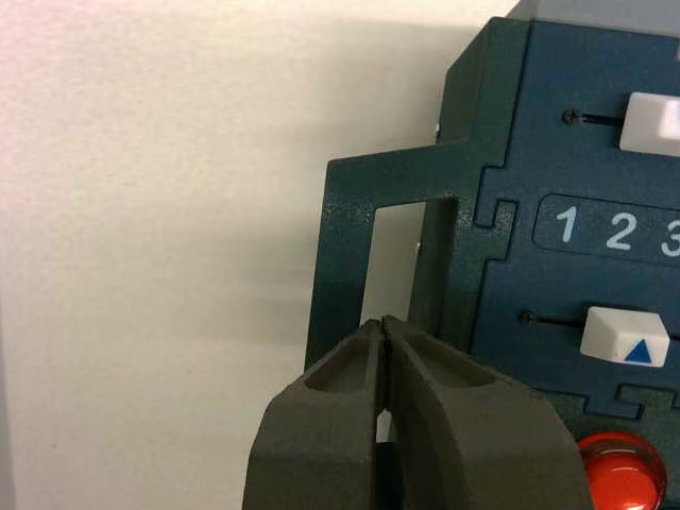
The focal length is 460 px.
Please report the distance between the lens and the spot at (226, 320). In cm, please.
Maybe 23.5 cm.
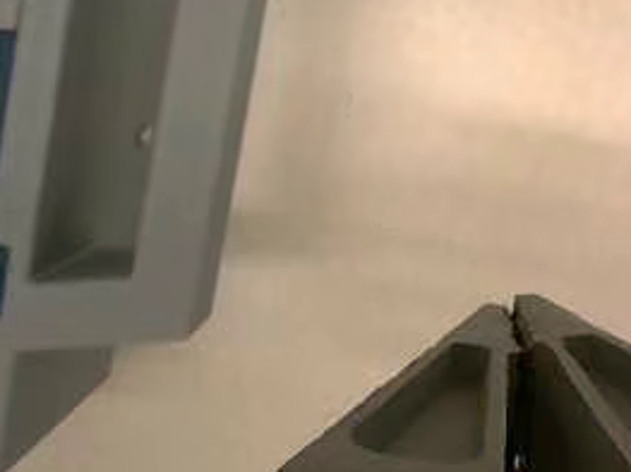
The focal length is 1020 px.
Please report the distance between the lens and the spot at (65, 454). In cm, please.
Maybe 33.2 cm.
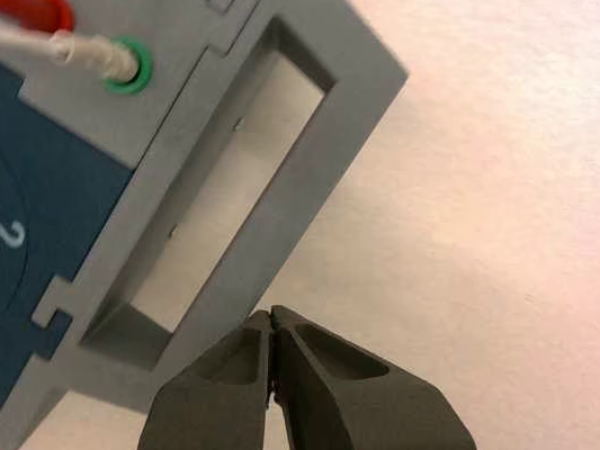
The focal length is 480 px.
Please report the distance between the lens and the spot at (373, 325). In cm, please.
Maybe 22.7 cm.
